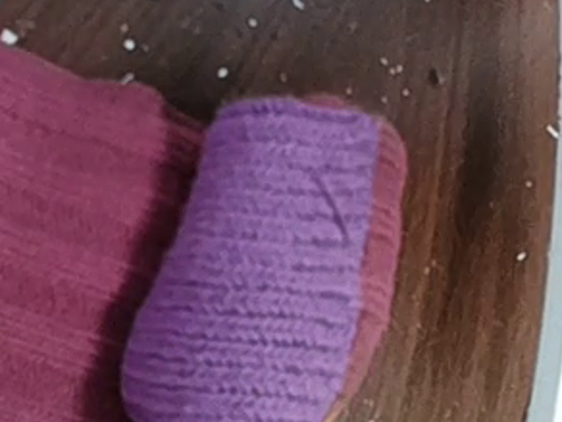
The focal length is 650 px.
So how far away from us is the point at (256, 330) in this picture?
around 8.2cm
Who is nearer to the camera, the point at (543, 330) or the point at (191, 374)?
the point at (191, 374)
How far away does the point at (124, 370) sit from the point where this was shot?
around 8.5cm
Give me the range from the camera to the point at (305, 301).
around 8.6cm
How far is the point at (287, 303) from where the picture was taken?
around 8.5cm
